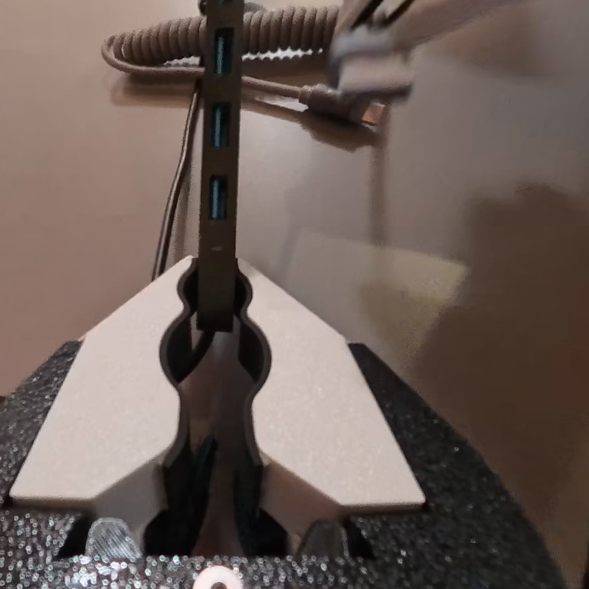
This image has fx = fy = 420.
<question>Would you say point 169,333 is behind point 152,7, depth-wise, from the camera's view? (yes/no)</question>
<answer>No</answer>
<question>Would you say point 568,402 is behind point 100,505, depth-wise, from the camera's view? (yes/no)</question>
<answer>Yes</answer>
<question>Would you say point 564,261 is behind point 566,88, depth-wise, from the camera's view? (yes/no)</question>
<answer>No</answer>
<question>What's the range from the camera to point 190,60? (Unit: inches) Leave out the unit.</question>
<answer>8.2</answer>
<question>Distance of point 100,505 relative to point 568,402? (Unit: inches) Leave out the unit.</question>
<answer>5.5</answer>
